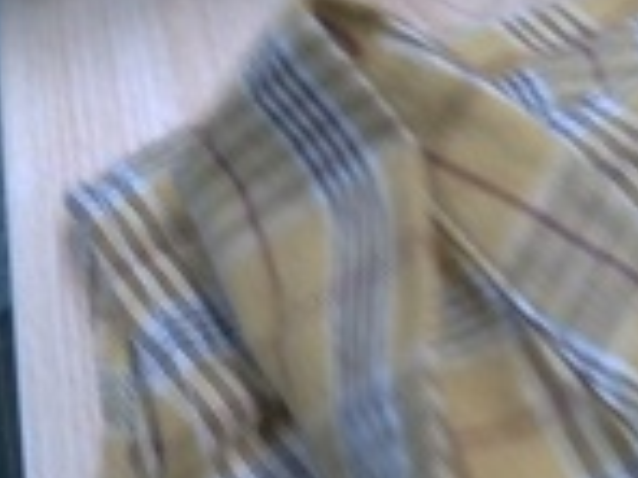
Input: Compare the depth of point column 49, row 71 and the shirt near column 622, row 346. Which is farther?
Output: Point column 49, row 71.
